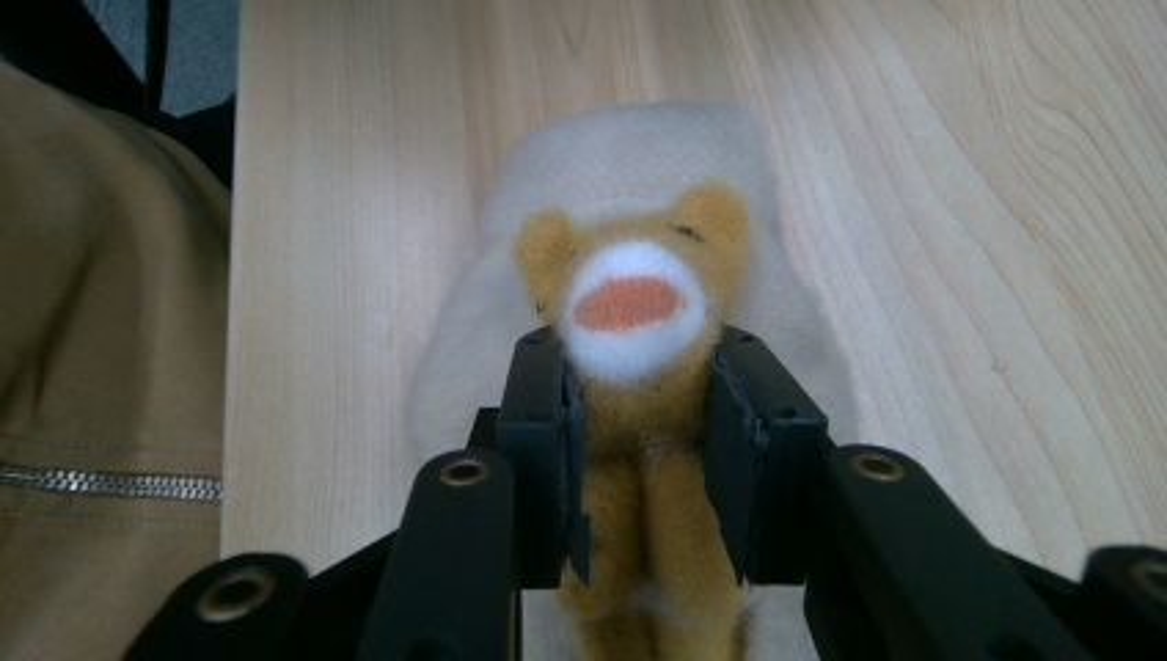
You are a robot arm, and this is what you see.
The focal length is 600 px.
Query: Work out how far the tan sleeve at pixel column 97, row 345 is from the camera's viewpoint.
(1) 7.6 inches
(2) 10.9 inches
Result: (1)
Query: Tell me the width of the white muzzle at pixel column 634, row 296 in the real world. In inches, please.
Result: 0.8 inches
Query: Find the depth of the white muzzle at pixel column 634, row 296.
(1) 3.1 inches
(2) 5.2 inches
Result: (1)
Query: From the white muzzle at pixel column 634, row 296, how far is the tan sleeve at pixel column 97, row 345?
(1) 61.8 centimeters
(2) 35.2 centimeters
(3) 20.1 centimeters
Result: (3)
